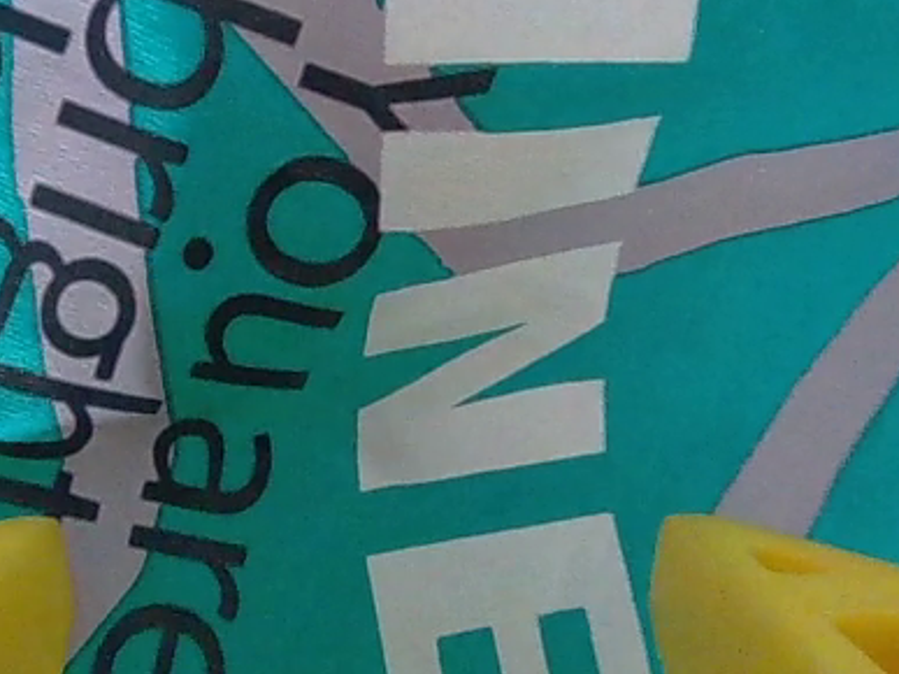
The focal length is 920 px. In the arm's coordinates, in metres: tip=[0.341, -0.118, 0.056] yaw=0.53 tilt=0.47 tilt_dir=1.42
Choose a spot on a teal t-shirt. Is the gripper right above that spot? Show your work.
Teal t-shirt: pixel (705, 212)
Going straight down, the gripper lands at: (312, 497)
Error right in the picture ≈ 0.050 m
Error up in the picture ≈ 0.034 m
Picture right, in the arm's axes = (cos(yaw), sin(yaw)) = (cos(0.53), sin(0.53)) = (0.863, 0.506)
Picture up, in the arm's axes = (-sin(yaw), cos(yaw)) = (-0.506, 0.863)
Move = error right × picture right + error up × picture up = 0.050 × (0.863, 0.506) + 0.034 × (-0.506, 0.863) = (0.026, 0.055) m
Target = tip + move = (0.341, -0.118) + (0.026, 0.055) = (0.367, -0.063) m
Distance to move = √(0.026² + 0.055²) = 0.061 m
Lined up (within 0.02 m)? 0.061 ≥ 0.02, so no
